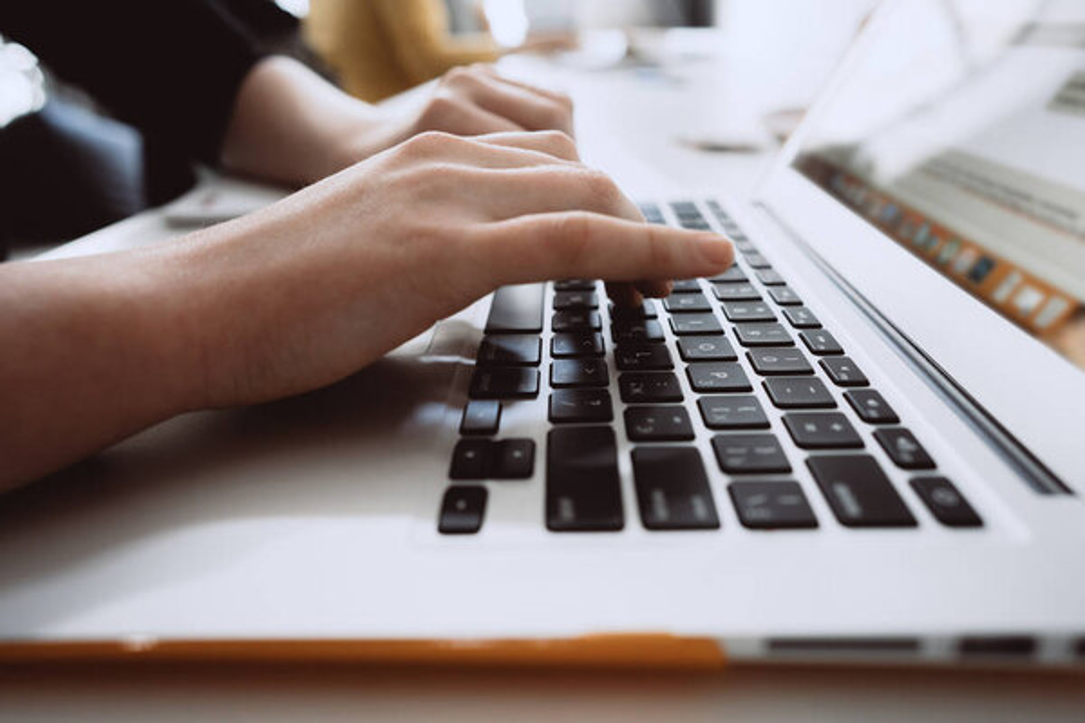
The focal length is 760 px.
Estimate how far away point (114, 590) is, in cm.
15.2
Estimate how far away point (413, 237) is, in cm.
20.4
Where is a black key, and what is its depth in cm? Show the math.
Location: (583, 479)
Edge pixels: (577, 427), (586, 530)
Size in pixels = √((586 − 577)² + (530 − 427)²) = 103 px
Actual size ≈ 2.3 cm
Depth = focal length × actual size ÷ size in pixels = 760 × 2.3 ÷ 103 = 17.0 cm
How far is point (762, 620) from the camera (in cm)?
14.1
